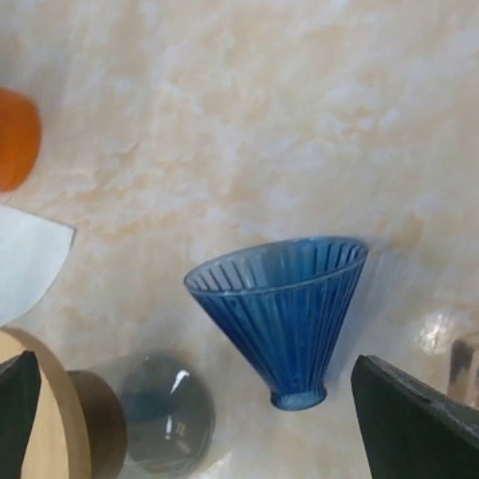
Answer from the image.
[request] Is the blue ribbed dripper @ (287, 311) to your left, gripper-wise? Answer yes or no.
[reply] No.
[request] How far in the gripper's pointing direction does the blue ribbed dripper @ (287, 311) lie beyond the fingertips?
[reply] Approximately 7 centimeters.
